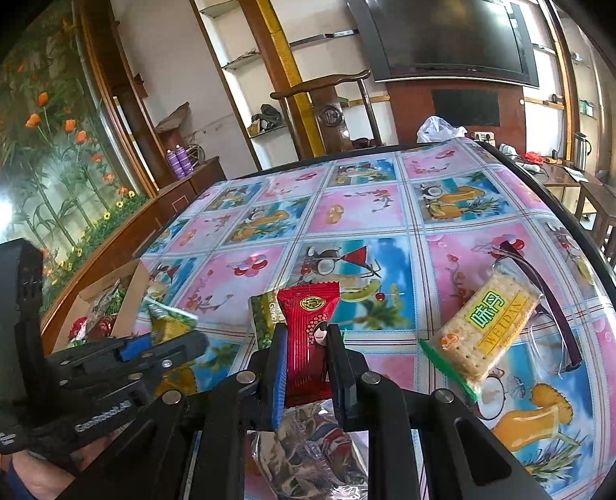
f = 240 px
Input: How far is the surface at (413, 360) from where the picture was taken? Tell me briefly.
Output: In camera coordinates, the surface at (413, 360) has a depth of 15.0 centimetres.
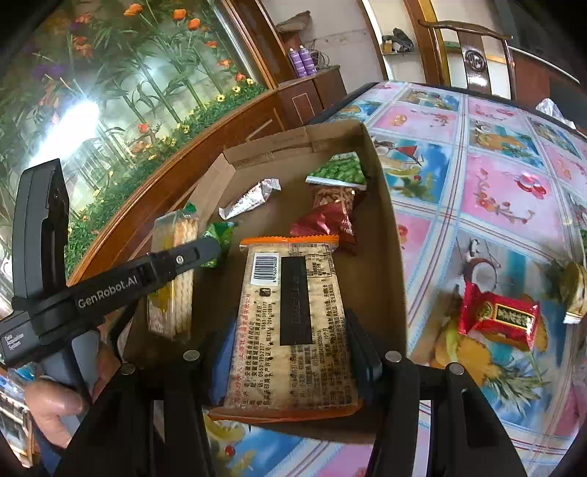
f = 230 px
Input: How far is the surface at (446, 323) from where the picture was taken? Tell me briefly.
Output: In camera coordinates, the surface at (446, 323) has a depth of 11.3 centimetres.
